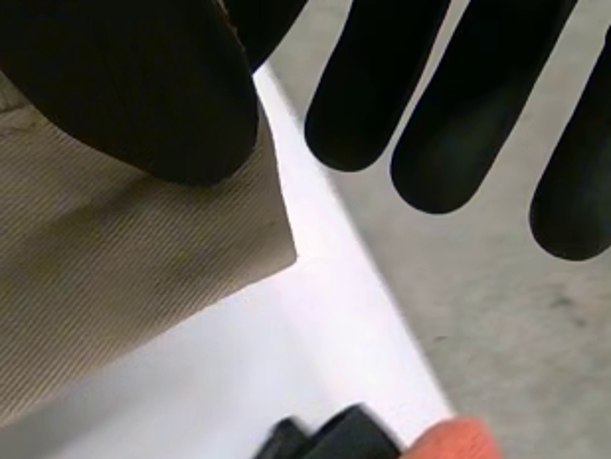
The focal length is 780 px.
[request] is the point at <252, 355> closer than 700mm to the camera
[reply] yes
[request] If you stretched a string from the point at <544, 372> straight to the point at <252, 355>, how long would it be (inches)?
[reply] 10.8
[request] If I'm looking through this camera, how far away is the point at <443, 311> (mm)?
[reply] 561
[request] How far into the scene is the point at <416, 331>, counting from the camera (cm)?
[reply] 56.9
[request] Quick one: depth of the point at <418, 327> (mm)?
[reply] 568
